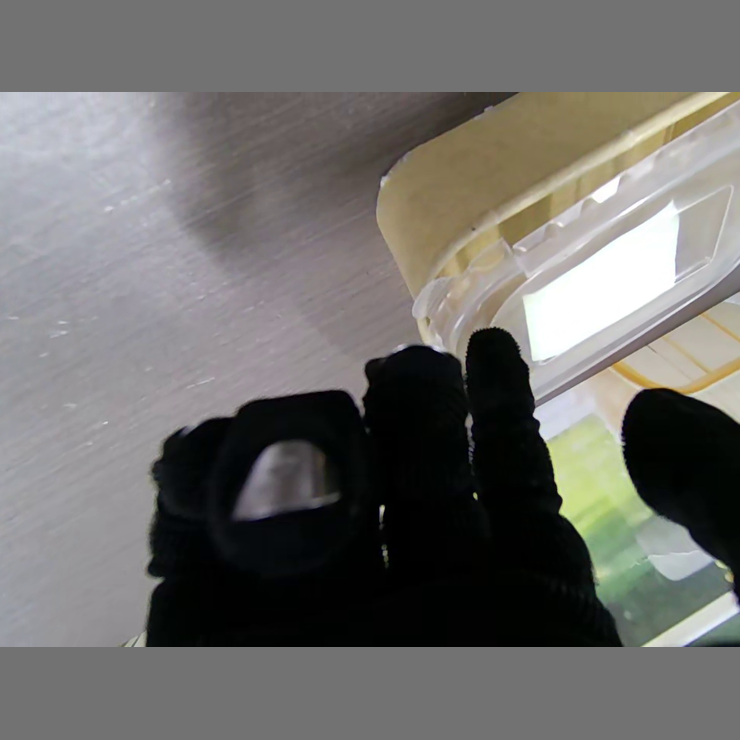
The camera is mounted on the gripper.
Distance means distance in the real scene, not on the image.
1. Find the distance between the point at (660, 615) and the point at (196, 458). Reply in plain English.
In the real scene, the point at (660, 615) and the point at (196, 458) are separated by 36.3 centimetres, point to point.
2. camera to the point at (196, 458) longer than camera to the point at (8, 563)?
no
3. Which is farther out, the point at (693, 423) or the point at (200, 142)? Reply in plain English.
Comparing how far the point at (693, 423) and the point at (200, 142) are from the camera, the farther is the point at (200, 142).
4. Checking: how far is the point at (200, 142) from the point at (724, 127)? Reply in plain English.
The real-world distance between the point at (200, 142) and the point at (724, 127) is approximately 16.0 centimetres.
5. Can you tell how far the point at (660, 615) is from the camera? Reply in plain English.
In this image, the depth of the point at (660, 615) is roughly 29.3 centimetres.
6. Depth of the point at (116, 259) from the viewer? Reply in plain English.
Seen from the camera, the point at (116, 259) lies at a depth of 14.5 centimetres.
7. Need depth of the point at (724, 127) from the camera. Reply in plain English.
The image puts the point at (724, 127) at a depth of 12.1 centimetres.
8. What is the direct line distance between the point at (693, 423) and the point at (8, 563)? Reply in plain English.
The distance from the point at (693, 423) to the point at (8, 563) is 34.2 centimetres.
